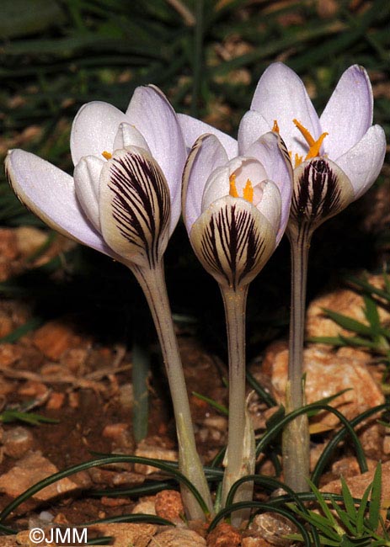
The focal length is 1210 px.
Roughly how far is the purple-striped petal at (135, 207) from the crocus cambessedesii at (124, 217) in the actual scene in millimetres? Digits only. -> 2
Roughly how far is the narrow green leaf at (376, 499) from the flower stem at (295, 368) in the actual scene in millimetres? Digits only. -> 26
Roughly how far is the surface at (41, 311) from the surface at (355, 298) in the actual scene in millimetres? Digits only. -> 71
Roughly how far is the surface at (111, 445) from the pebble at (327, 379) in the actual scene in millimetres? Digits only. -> 44
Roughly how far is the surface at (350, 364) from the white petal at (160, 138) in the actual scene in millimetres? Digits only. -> 75
